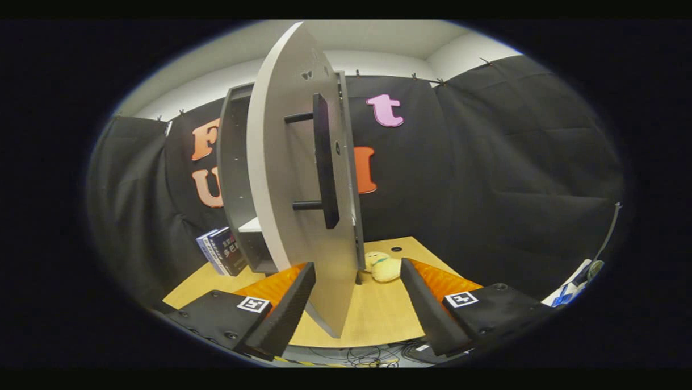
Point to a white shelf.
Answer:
[251, 225]

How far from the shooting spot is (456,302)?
0.063 m

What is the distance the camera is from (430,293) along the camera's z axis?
3.31 inches

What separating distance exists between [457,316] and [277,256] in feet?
0.437

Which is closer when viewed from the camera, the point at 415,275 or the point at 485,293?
the point at 485,293

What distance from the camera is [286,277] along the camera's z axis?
0.380 feet

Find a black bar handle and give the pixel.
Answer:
[326,162]

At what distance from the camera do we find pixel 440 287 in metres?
0.088

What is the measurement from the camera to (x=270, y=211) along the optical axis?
12.7 cm

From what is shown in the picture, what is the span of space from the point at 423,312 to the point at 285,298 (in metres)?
0.080

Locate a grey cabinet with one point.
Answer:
[237,177]

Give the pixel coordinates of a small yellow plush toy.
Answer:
(382, 267)

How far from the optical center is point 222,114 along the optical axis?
17.46 inches

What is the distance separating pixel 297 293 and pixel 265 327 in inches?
1.74

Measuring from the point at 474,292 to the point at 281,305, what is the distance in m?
0.104

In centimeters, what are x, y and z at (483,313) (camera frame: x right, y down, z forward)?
(6.0, 6.0, 4.7)

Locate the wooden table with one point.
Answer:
(378, 313)

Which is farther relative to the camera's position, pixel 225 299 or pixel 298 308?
pixel 298 308

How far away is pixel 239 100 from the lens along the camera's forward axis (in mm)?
493

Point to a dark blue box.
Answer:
(222, 250)

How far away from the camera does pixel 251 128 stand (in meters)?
0.117

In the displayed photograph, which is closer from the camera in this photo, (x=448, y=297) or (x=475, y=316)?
(x=475, y=316)

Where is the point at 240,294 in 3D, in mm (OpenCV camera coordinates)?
(-63, 66, 81)
